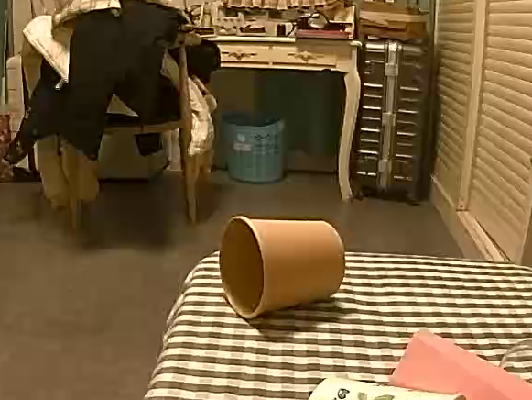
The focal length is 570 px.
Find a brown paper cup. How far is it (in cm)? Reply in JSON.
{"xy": [273, 264], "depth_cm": 45.8}
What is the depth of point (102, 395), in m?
1.188
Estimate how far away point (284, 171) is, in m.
2.807
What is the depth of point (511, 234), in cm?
149.3
